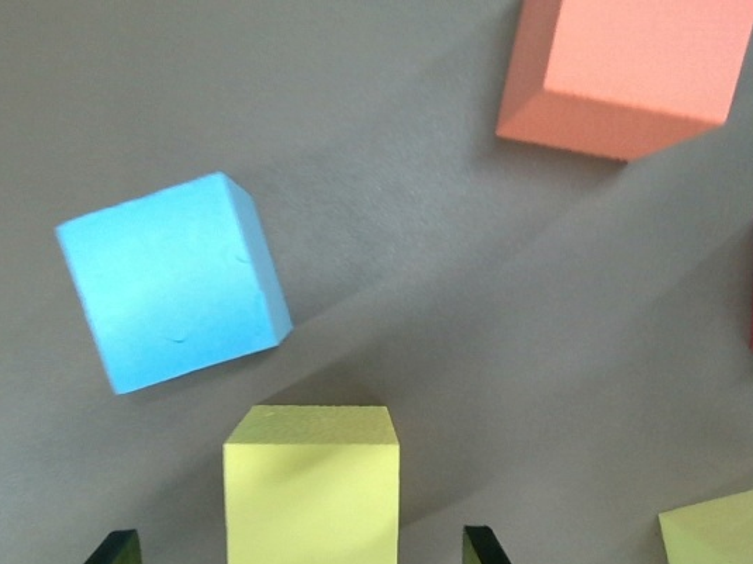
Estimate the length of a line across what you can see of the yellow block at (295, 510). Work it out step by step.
Real size ≈ 6.0 cm
Endpoints: (225, 510), (399, 510)
Size in pixels = 399 − 225 = 174 px
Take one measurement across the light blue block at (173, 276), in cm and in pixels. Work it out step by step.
Real size ≈ 6.1 cm
Endpoints: (147, 195), (204, 368)
Size in pixels = √((204 − 147)² + (368 − 195)²) = 182 px
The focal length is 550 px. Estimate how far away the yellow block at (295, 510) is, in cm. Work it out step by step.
Depth = focal length × real size / size in pixels = 550 × 6.0 / 174 = 19.0 cm
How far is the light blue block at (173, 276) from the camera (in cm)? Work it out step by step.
Depth = focal length × real size / size in pixels = 550 × 6.1 / 182 = 18.4 cm
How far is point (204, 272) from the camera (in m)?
0.183
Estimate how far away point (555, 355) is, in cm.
24.1
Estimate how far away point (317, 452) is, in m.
0.187
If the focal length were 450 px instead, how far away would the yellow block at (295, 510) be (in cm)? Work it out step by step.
Depth = focal length × real size / size in pixels = 450 × 6.0 / 174 = 15.5 cm
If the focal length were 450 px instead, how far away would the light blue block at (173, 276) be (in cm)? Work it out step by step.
Depth = focal length × real size / size in pixels = 450 × 6.1 / 182 = 15.1 cm
